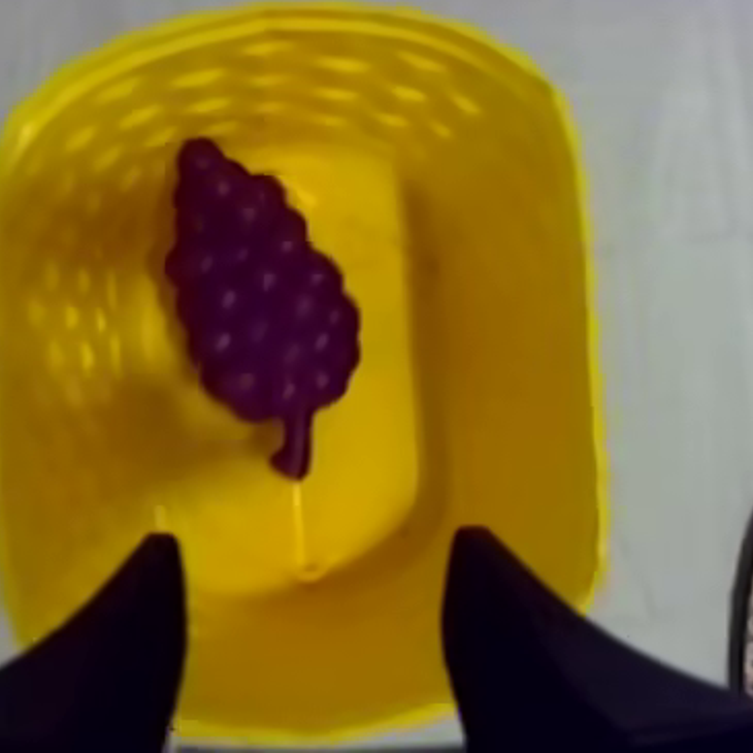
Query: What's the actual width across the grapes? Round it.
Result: 0.06m
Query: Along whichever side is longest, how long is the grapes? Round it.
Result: 0.12m
